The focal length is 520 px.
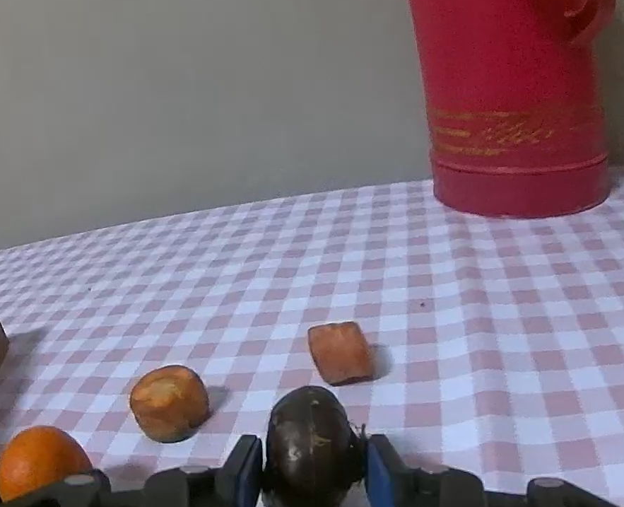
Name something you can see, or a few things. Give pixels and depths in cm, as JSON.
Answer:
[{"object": "dark fruit", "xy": [309, 465], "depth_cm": 12.0}]

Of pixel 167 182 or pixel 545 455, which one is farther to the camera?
pixel 167 182

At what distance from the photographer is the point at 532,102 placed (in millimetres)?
326

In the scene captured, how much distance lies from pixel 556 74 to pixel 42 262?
0.491 meters

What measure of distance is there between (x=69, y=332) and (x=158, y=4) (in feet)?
1.122

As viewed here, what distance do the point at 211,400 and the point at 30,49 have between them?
1.660ft

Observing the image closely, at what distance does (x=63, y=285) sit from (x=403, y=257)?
0.282 m

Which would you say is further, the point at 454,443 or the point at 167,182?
the point at 167,182

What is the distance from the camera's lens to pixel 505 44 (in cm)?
31.6

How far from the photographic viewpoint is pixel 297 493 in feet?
0.387

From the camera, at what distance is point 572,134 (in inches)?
13.09

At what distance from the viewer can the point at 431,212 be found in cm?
39.7

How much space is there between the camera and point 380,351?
0.243 metres

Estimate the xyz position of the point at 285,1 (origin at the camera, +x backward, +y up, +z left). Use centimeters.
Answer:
(-46.0, 23.9, 2.4)

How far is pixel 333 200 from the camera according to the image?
0.463 m

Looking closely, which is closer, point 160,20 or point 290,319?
point 290,319

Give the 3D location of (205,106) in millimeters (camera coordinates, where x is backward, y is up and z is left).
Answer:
(-515, 151, 107)

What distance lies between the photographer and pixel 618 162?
0.450 m
